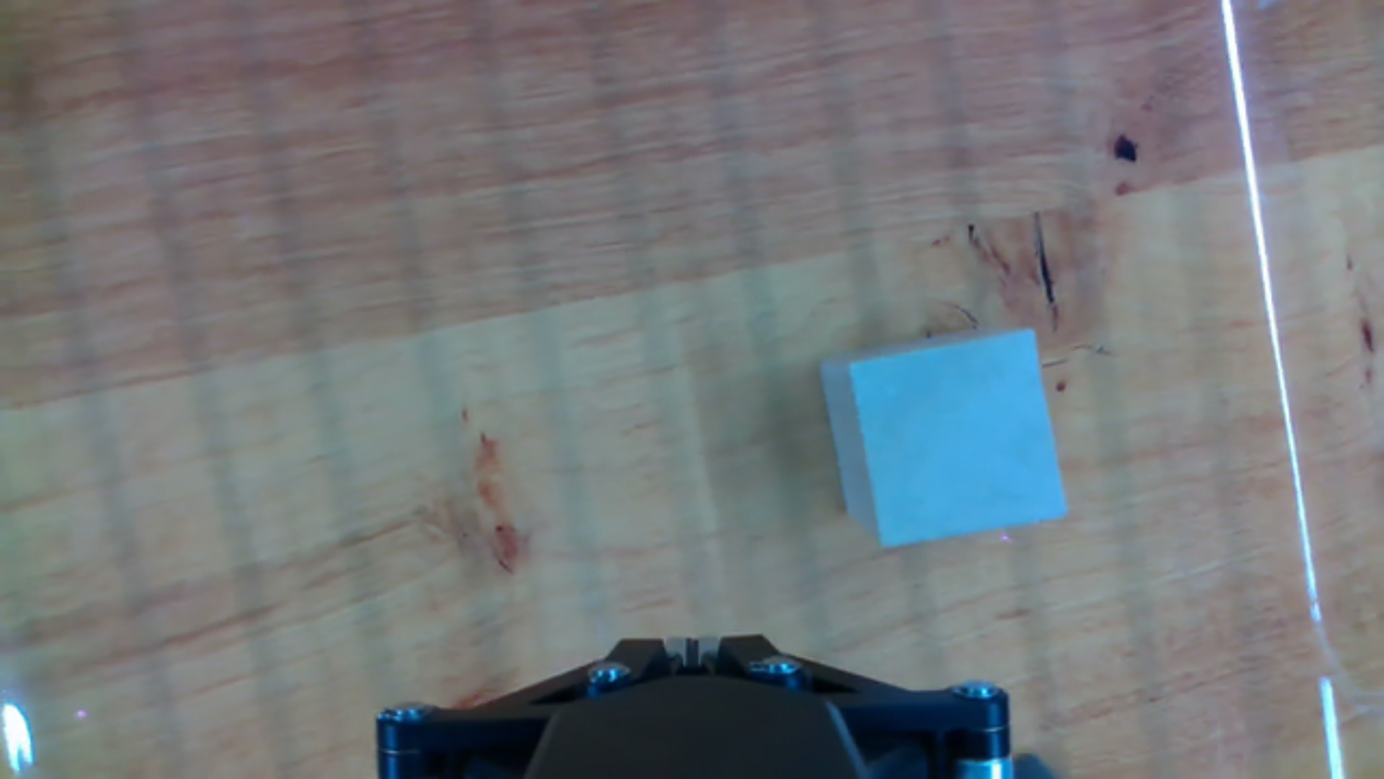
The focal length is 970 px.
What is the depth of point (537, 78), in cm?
34.9
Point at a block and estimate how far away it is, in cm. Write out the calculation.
Pixel: (935, 401)
Opposite edges: (926, 341), (961, 533)
Apparent size = sqrt((961 - 926)^2 + (533 - 341)^2) = 195 px
Actual size: about 6.0 cm
Depth = focal length * actual size / apparent size = 970 * 6.0 / 195 = 29.8 cm
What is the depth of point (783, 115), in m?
0.354
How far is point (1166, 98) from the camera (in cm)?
35.9
